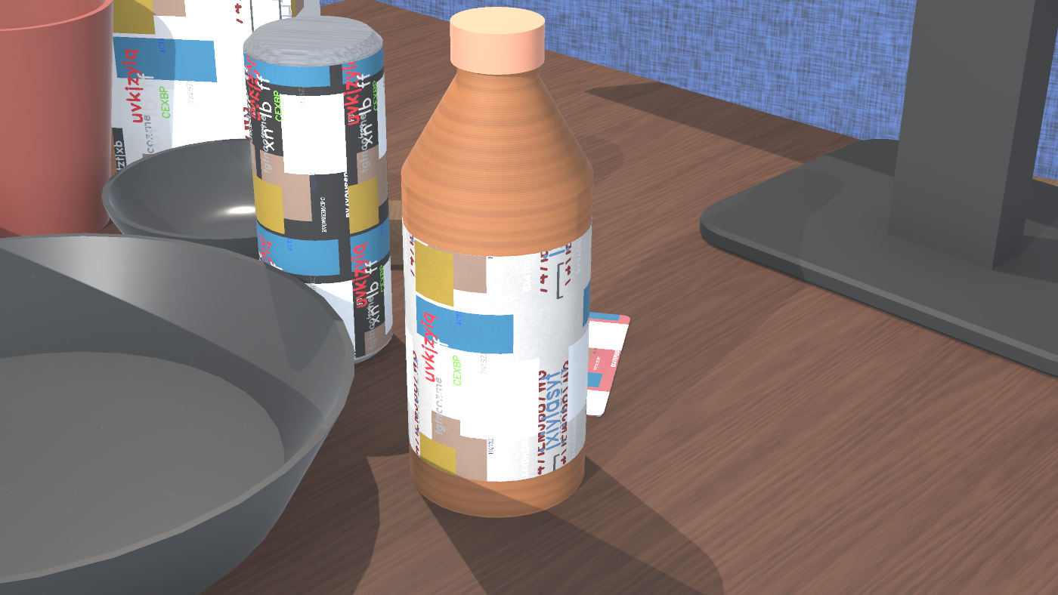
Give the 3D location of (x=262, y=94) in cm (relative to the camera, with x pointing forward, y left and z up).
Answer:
(57.4, 10.0, 7.6)

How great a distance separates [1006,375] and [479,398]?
24.0cm

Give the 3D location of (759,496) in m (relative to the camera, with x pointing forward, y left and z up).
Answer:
(0.544, -0.082, -0.071)

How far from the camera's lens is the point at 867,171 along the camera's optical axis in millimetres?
796

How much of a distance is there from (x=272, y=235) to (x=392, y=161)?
9.23 inches

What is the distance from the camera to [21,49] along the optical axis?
67.0cm

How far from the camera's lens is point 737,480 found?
21.78 inches

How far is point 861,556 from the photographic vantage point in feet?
1.684

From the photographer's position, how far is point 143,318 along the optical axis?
0.625 meters

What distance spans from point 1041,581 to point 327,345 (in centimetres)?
26.0

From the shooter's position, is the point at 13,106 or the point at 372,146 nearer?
the point at 372,146

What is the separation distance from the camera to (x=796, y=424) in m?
0.588

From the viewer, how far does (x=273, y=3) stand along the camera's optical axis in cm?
74.2

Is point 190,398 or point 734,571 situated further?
point 190,398

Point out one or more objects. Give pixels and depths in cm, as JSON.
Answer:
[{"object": "bottle", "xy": [497, 280], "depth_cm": 49.0}]

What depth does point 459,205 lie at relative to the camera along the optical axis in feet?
1.577

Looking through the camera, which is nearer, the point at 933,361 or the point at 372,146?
the point at 372,146

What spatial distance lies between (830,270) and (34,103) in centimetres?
36.4
